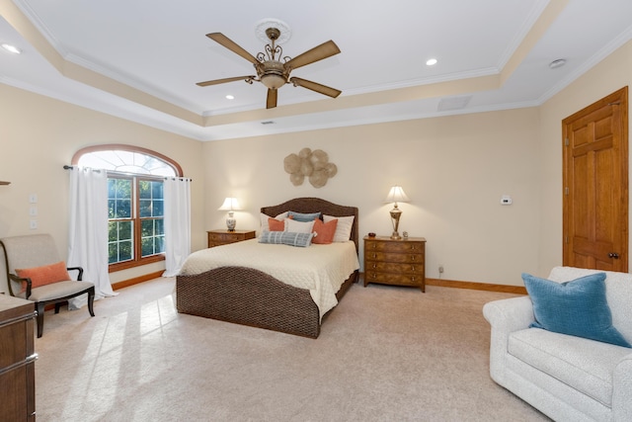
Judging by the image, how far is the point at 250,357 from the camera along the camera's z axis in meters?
2.30

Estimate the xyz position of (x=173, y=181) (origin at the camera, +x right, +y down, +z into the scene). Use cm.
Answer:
(-261, -54, 491)

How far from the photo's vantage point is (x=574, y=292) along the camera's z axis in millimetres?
1729

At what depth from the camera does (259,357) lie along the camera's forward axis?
90.7 inches

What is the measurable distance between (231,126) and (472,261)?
459 centimetres

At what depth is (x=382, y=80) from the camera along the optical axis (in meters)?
3.63

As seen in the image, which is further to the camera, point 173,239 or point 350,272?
point 173,239

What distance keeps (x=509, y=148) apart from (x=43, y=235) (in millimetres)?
6226

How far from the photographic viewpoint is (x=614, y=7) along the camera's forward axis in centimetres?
197

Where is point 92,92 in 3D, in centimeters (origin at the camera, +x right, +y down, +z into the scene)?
(-279, -148, 336)

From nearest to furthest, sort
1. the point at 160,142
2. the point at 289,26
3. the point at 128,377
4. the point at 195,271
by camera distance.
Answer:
the point at 128,377
the point at 289,26
the point at 195,271
the point at 160,142

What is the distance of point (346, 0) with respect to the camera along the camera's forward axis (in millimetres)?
2199

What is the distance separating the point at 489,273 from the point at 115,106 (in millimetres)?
5994

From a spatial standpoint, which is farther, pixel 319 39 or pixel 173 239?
pixel 173 239

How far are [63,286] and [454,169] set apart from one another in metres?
5.24

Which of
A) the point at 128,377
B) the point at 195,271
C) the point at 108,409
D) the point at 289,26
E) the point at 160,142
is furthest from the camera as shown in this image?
the point at 160,142

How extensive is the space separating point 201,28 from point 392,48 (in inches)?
76.1

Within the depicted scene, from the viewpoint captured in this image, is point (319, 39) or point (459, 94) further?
point (459, 94)

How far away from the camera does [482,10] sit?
7.62 ft

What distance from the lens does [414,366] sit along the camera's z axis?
2.19 m

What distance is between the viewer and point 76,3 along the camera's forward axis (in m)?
2.23

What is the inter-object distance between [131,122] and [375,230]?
4.33 metres

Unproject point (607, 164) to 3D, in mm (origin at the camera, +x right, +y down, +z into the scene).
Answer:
(2741, -436, 2527)
